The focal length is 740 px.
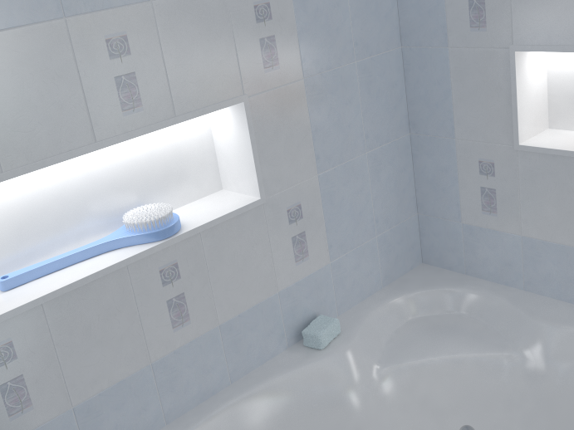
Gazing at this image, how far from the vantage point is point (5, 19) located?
1.73 metres

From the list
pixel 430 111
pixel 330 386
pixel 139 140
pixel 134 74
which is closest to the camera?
pixel 134 74

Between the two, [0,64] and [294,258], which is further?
[294,258]

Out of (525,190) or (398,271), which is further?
(398,271)

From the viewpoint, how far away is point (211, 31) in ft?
6.94

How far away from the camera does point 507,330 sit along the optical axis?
8.42 ft

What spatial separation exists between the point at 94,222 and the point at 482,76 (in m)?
1.36

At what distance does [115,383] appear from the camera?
6.92ft

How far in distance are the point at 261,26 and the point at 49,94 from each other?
2.32ft

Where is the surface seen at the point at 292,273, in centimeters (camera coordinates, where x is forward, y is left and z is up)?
(251, -2, -20)

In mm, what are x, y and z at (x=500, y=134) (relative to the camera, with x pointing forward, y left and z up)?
(2505, -734, 276)

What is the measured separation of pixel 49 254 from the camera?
2.11 meters

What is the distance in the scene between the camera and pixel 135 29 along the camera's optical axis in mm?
1955

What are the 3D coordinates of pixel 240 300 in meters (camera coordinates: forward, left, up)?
(2.37, 0.15, -0.27)

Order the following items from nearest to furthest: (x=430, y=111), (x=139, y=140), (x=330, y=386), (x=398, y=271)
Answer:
1. (x=139, y=140)
2. (x=330, y=386)
3. (x=430, y=111)
4. (x=398, y=271)

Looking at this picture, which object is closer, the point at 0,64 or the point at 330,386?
the point at 0,64

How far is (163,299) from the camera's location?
2.17m

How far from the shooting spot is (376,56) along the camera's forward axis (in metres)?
2.60

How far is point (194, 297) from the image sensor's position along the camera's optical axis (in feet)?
7.36

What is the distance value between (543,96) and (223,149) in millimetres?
1119

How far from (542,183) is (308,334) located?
3.09ft

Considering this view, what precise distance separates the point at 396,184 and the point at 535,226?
1.78 feet

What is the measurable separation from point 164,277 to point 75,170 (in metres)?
0.40
